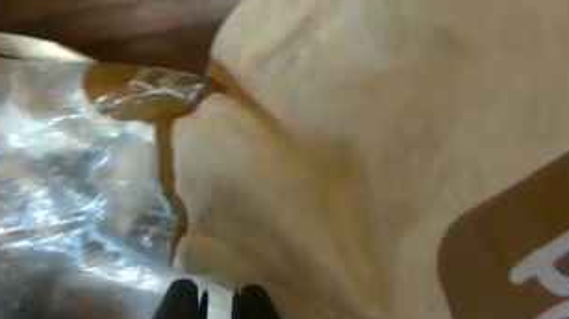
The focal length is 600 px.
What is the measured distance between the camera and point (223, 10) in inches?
4.78

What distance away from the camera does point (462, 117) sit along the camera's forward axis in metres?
0.112

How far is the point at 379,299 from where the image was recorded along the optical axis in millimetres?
114

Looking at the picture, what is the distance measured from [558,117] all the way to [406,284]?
0.041 m

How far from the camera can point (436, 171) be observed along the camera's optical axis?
4.52 inches

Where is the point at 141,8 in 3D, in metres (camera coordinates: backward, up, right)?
(-0.125, 0.032, -0.031)

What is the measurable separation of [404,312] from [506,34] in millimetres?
54

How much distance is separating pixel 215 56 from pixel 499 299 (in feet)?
0.241

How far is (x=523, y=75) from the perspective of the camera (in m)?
0.109

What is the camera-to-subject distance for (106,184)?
0.107 metres

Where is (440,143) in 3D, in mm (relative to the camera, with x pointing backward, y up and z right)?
(-113, 3, 28)

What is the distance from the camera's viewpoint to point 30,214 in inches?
4.28

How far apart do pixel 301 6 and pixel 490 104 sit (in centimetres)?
3.8

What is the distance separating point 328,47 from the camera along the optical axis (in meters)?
0.108

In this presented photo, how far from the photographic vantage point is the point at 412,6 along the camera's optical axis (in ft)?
0.348

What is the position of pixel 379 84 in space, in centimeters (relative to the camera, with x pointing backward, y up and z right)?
(-10.9, 1.4, 1.7)

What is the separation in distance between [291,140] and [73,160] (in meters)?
0.040

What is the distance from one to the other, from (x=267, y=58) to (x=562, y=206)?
62mm
